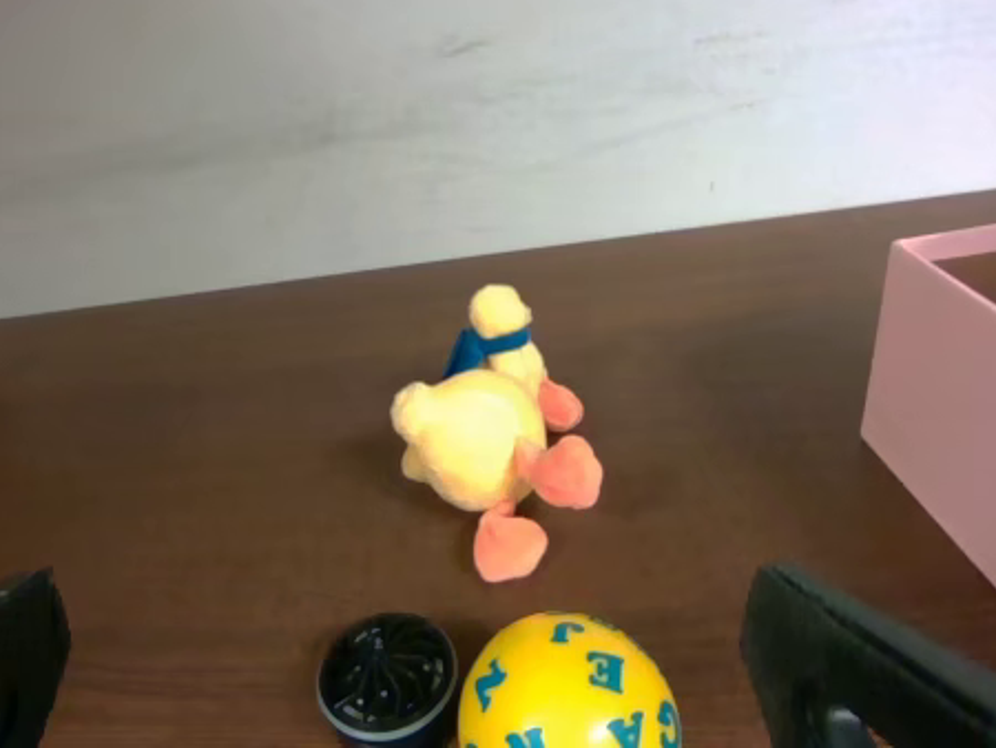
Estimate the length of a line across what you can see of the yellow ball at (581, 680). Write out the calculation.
Physical size ≈ 6.0 cm
Edge pixels: (465, 680), (665, 680)
Apparent size = 665 − 465 = 200 px
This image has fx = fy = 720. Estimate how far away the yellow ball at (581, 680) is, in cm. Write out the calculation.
Distance = focal length × physical size / apparent size = 720 × 6.0 / 200 = 21.6 cm
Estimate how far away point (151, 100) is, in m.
0.597
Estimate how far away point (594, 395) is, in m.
0.420
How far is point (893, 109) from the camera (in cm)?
53.8
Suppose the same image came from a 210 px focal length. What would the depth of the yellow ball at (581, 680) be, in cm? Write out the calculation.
Distance = focal length × physical size / apparent size = 210 × 6.0 / 200 = 6.3 cm
